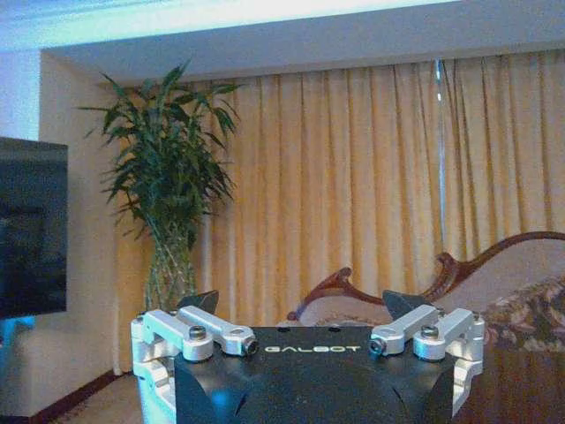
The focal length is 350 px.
Let me know the depth of the spot at pixel column 537, row 28. In feet, please.
Answer: Relative to the camera, the spot at pixel column 537, row 28 sits at a depth of 6.8 ft.
Estimate depth: the spot at pixel column 531, row 37. In feet, please.
Answer: The distance between the lens and the spot at pixel column 531, row 37 is 7.1 ft.
From where this photo was taken, how far away is the spot at pixel column 204, row 275 (feet)?
Answer: The spot at pixel column 204, row 275 sits 8.8 ft from the camera.
From the camera, how far is the spot at pixel column 125, row 42 (feet)?
Answer: The camera sees the spot at pixel column 125, row 42 at a depth of 6.8 ft.
For the spot at pixel column 398, row 273 and the spot at pixel column 140, row 29, whose distance to the camera is larger?
Answer: Between the spot at pixel column 398, row 273 and the spot at pixel column 140, row 29, the one lying at greater depth is the spot at pixel column 398, row 273.
How far away from the viewer does the spot at pixel column 345, row 84 sit (feet)?
Answer: Relative to the camera, the spot at pixel column 345, row 84 sits at a depth of 8.6 ft.
